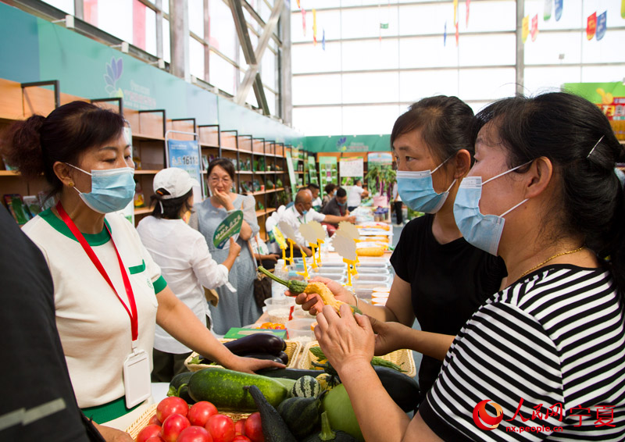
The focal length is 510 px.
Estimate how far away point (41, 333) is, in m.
0.473
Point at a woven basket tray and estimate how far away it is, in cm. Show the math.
Pixel: (289, 351)
Edges: (184, 362), (300, 351)
Size in the image = √((300 - 184)² + (362 - 351)²) = 117 px
Real size ≈ 29.8 cm
Distance = focal length · real size / size in the image = 510 · 29.8 / 117 = 129.9 cm
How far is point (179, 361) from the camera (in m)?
1.814
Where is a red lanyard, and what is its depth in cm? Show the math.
Pixel: (103, 272)
Edges: (59, 201), (137, 338)
Size in the image = √((137 - 59)² + (338 - 201)²) = 158 px
Real size ≈ 32.4 cm
Distance = focal length · real size / size in the image = 510 · 32.4 / 158 = 104.6 cm
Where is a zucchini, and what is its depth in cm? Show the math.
Pixel: (233, 389)
Edges: (189, 384), (287, 393)
Size in the image = √((287 - 189)² + (393 - 384)²) = 98 px
Real size ≈ 18.6 cm
Distance = focal length · real size / size in the image = 510 · 18.6 / 98 = 96.8 cm
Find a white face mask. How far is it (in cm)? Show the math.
Pixel: (474, 219)
Edges: (475, 176), (484, 251)
Size in the image = √((484 - 475)² + (251 - 176)²) = 76 px
Real size ≈ 11.8 cm
Distance = focal length · real size / size in the image = 510 · 11.8 / 76 = 79.2 cm
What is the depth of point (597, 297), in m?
0.626
